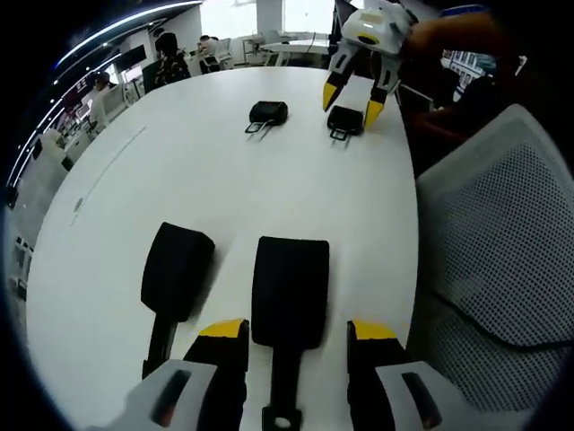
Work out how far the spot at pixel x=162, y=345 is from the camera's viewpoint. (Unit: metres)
0.110 metres.

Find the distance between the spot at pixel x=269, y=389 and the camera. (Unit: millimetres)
104 millimetres.

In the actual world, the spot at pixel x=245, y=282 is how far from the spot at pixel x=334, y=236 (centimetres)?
8.6 centimetres.

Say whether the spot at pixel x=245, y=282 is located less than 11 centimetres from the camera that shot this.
No.

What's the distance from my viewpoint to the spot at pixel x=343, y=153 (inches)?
8.7 inches.

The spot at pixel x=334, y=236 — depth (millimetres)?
166 millimetres.

